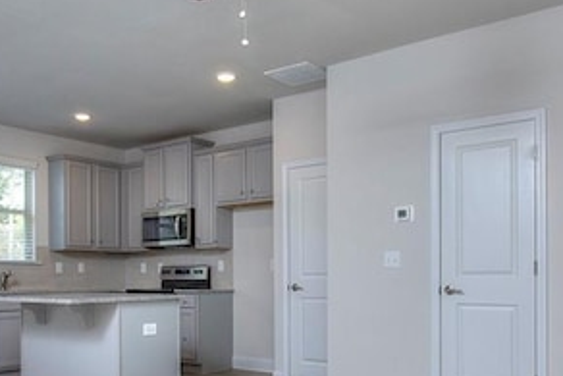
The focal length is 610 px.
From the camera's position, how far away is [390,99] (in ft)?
15.9

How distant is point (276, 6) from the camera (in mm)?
4035

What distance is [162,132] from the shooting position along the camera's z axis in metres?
7.19

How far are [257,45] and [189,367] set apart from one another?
11.9 ft

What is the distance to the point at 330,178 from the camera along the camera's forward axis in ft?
16.7

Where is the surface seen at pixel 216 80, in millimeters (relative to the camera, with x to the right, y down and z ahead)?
(-574, -909, 5401)

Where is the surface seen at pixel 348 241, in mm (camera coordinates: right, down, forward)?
(522, 447, 4904)

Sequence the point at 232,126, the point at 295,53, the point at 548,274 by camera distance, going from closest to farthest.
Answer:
1. the point at 548,274
2. the point at 295,53
3. the point at 232,126

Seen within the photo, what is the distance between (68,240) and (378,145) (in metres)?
3.91

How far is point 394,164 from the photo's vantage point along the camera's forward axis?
4.77 meters

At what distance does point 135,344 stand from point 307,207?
7.22 ft

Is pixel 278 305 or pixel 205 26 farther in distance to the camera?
pixel 278 305

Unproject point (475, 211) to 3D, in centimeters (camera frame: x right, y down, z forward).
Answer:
(135, 18, 440)

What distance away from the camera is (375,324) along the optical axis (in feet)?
15.3

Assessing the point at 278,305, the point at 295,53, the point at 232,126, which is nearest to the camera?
the point at 295,53

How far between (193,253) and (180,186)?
874mm

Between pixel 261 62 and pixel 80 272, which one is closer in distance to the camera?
pixel 261 62

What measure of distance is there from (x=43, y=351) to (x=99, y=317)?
788 millimetres

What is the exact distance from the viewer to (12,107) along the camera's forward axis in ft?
19.7

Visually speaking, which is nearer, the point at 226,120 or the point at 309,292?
the point at 309,292

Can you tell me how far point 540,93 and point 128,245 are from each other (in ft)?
16.6

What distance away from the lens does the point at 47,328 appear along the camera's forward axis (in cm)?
463

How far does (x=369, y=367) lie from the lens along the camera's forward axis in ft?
15.3
